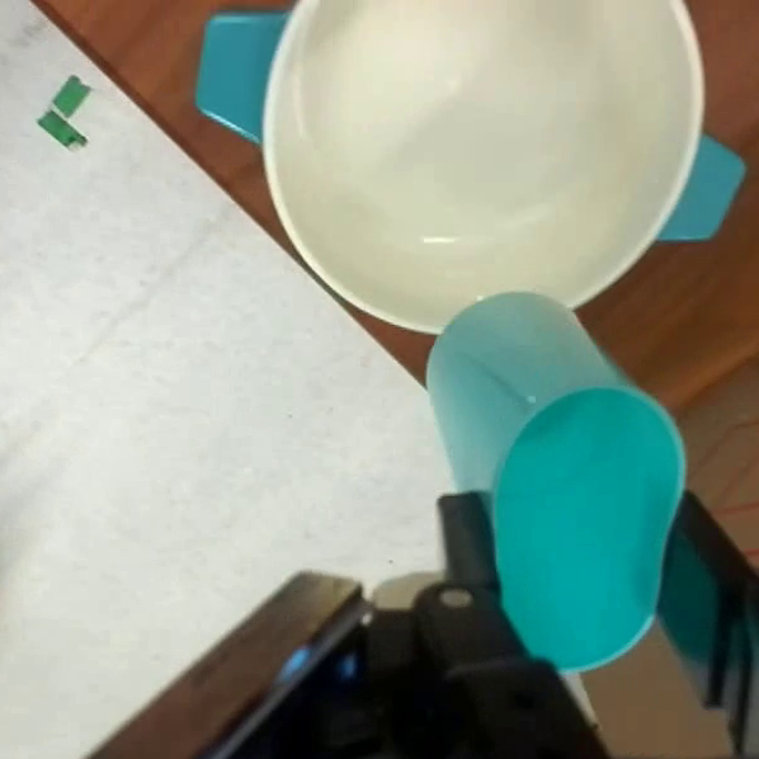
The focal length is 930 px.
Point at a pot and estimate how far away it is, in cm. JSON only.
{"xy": [476, 138], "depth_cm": 32.1}
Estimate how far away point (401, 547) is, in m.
1.481
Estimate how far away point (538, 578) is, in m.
0.159
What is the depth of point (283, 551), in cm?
146.5
